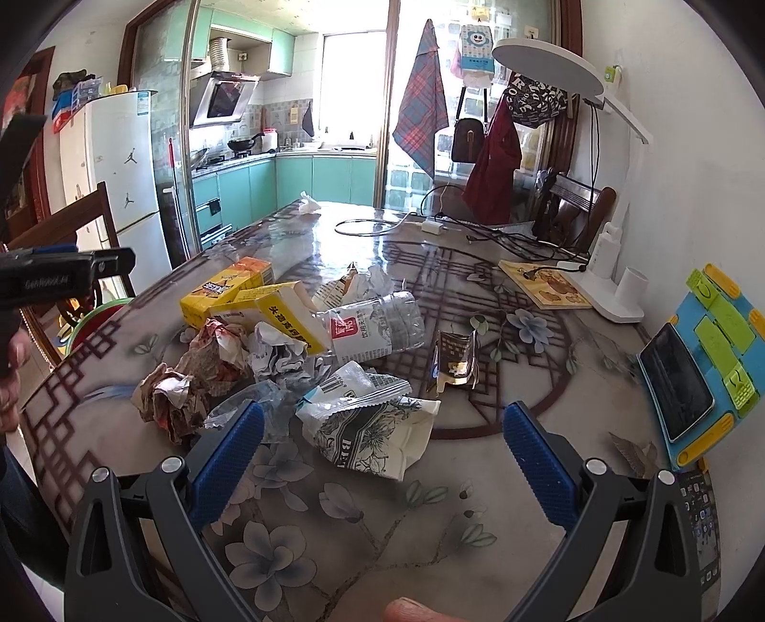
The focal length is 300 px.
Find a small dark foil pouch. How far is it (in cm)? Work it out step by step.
Position in the image: (454, 361)
Endpoints: (432, 362), (477, 361)
Size in the image = √((477 - 432)² + (362 - 361)²) = 45 px
Real size ≈ 4.5 cm
Depth = focal length × real size / size in the image = 300 × 4.5 / 45 = 30.0 cm
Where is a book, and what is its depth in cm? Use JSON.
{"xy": [550, 287], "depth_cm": 45.9}
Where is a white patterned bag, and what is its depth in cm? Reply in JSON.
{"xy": [378, 431], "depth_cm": 21.0}
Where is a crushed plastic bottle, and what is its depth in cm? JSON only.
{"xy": [373, 328], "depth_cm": 25.9}
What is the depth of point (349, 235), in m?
0.58
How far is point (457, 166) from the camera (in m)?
1.06
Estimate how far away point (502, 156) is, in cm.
85.9
